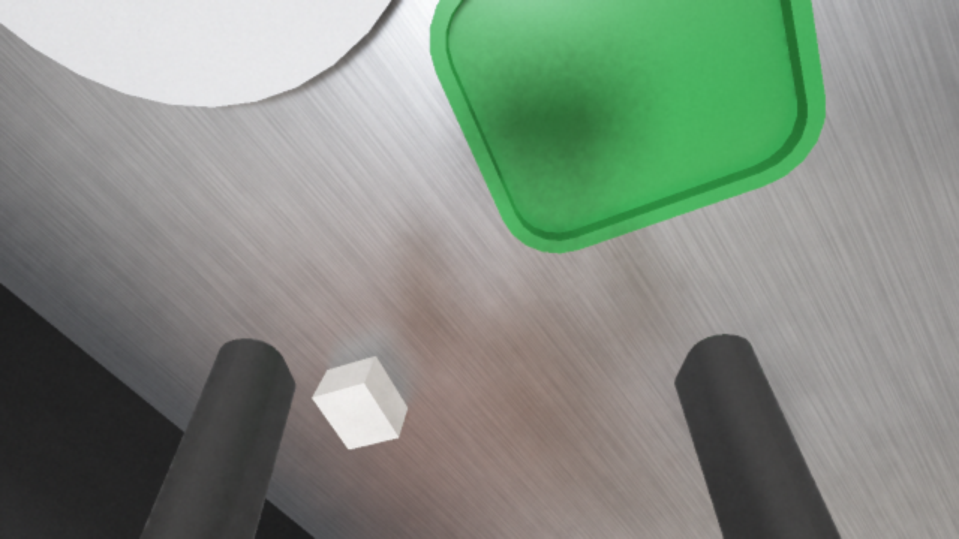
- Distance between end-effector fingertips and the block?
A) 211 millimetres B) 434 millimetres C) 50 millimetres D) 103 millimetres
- A
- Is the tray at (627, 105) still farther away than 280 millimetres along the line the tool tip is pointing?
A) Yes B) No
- B
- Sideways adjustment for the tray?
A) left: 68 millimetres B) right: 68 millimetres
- B
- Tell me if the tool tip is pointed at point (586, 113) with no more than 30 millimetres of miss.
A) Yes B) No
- B
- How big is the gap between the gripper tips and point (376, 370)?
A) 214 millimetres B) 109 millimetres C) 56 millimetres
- A
